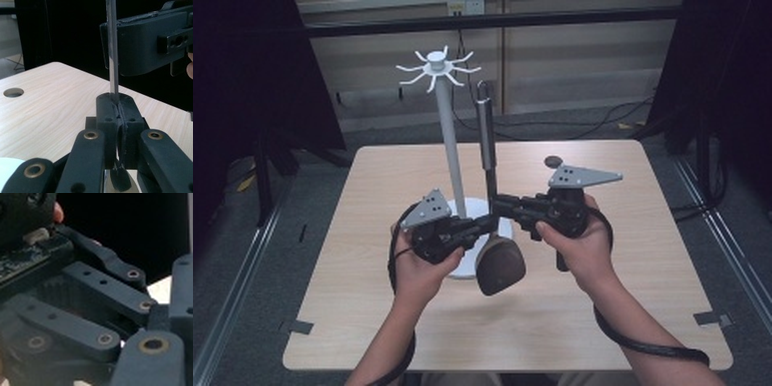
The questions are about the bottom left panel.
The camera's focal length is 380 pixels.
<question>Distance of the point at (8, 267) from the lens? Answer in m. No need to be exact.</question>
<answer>0.17 metres</answer>
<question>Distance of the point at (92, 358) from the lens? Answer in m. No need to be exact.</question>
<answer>0.13 metres</answer>
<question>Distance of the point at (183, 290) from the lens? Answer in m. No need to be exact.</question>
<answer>0.09 metres</answer>
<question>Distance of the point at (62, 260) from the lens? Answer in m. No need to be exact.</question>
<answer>0.18 metres</answer>
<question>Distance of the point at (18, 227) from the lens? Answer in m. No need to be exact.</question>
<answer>0.18 metres</answer>
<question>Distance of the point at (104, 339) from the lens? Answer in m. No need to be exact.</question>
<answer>0.14 metres</answer>
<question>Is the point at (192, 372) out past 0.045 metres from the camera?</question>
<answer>yes</answer>
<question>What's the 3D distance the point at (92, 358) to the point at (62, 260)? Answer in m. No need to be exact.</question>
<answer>0.06 metres</answer>
